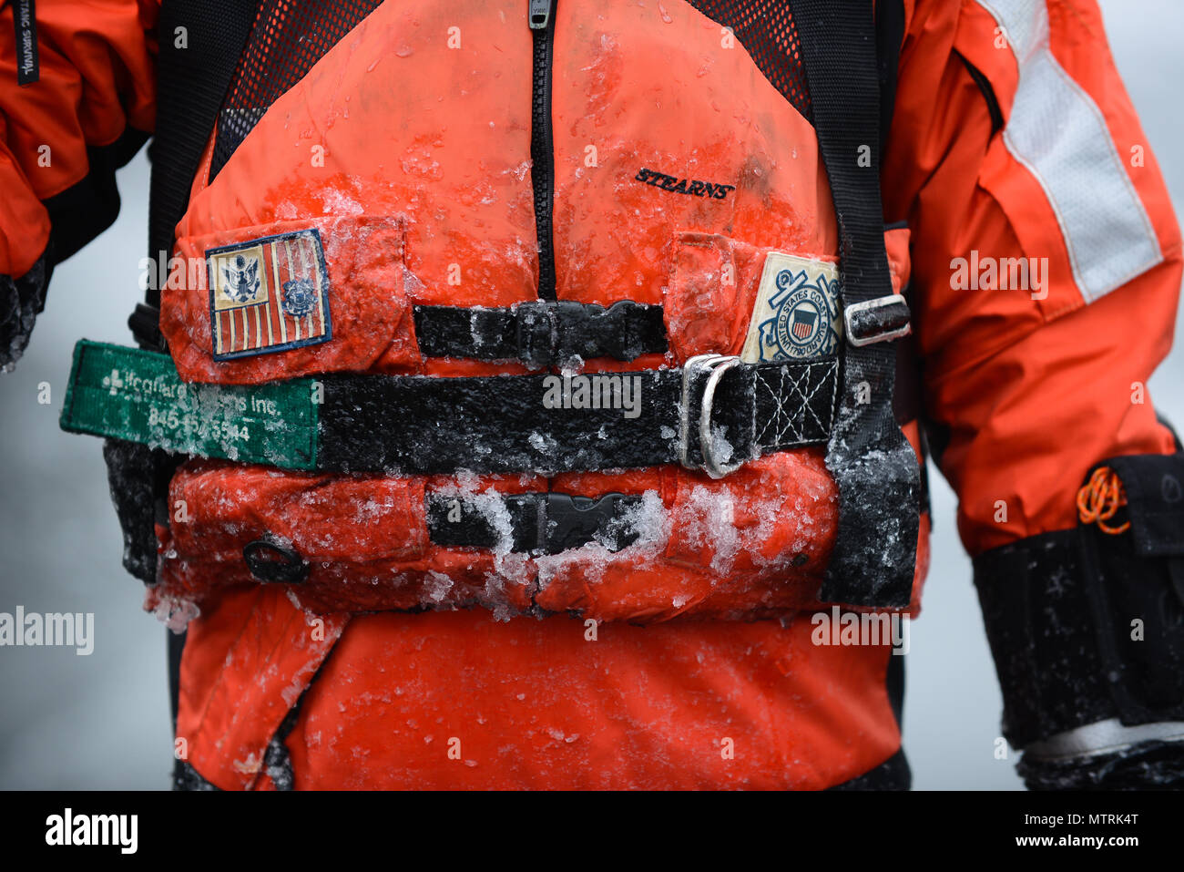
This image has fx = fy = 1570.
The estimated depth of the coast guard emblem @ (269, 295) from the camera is 32.6 in.
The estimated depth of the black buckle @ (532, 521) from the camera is 32.4 in.
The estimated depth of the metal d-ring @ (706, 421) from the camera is 32.1 in.
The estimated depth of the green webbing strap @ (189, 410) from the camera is 34.2 in.
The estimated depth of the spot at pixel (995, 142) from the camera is 37.5 in.
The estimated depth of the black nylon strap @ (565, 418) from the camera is 32.5 in.
